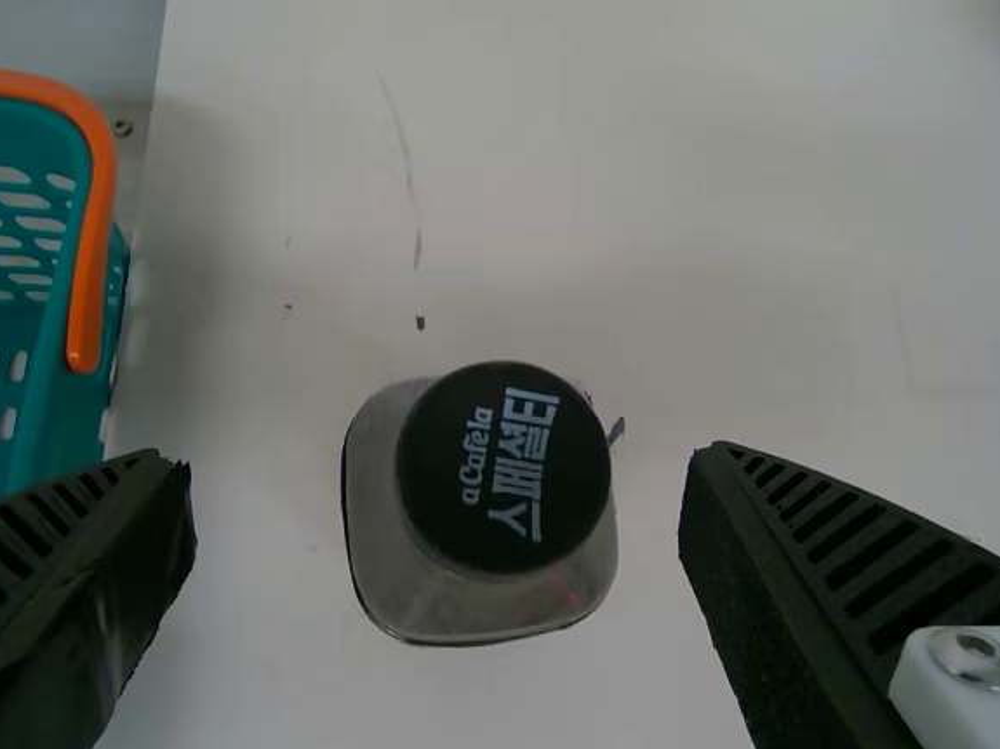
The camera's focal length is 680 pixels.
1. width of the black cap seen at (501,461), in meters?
Approximately 0.037 m.
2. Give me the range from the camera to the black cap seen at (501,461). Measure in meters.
Approximately 0.116 m.
